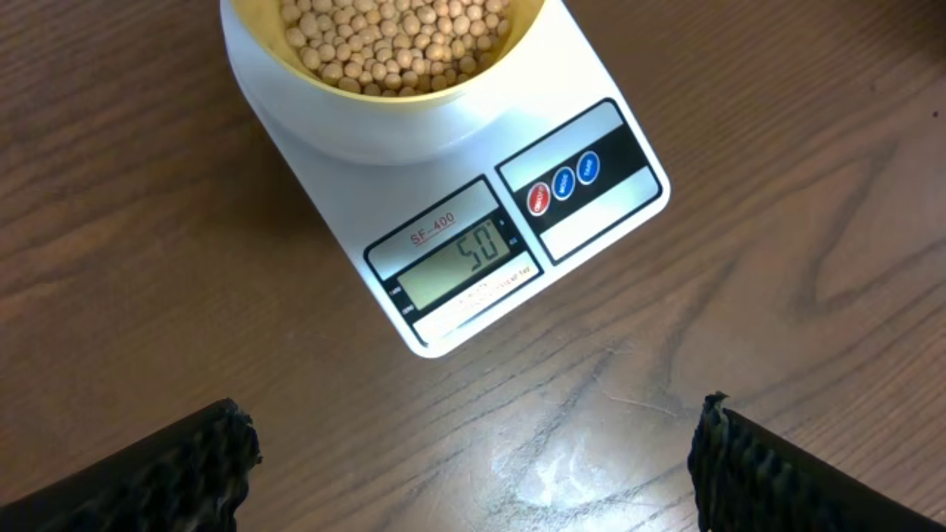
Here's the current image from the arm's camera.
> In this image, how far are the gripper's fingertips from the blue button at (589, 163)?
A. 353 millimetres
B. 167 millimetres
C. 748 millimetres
B
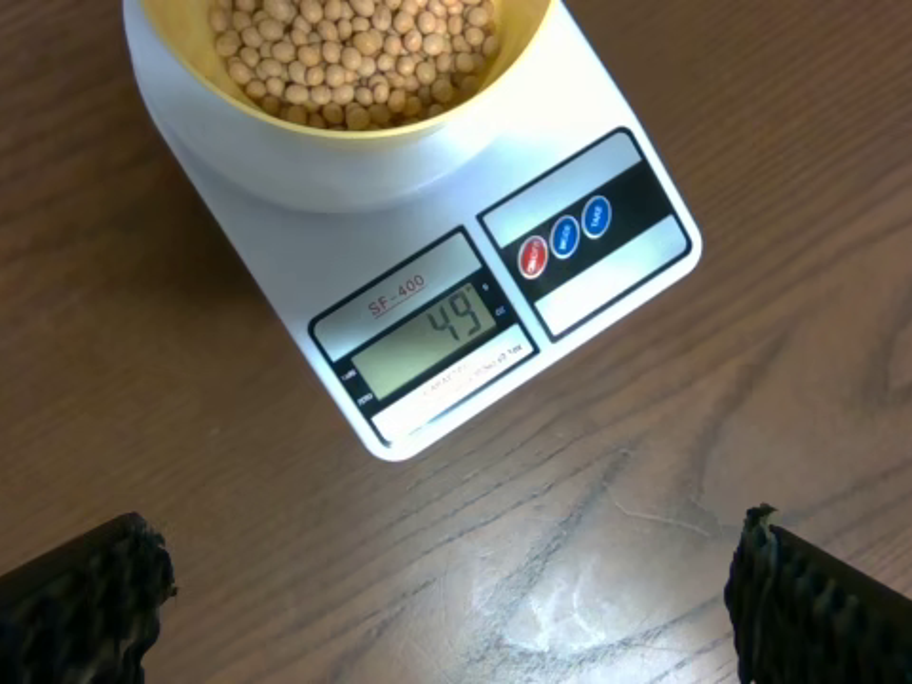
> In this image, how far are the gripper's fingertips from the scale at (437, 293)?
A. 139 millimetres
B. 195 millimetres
A
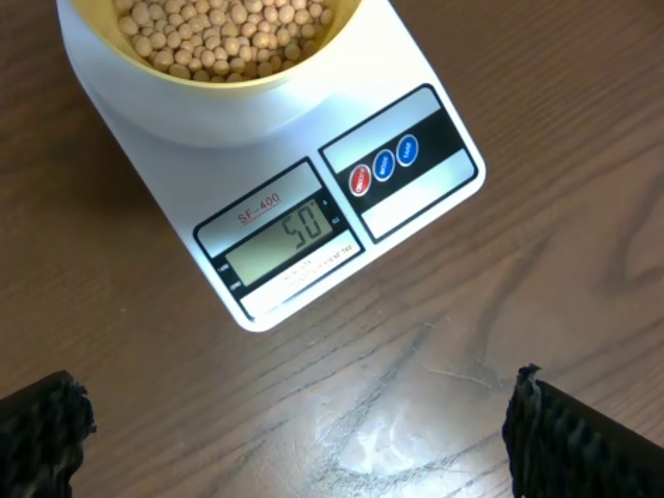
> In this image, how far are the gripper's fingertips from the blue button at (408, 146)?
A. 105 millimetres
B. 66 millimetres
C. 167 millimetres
C
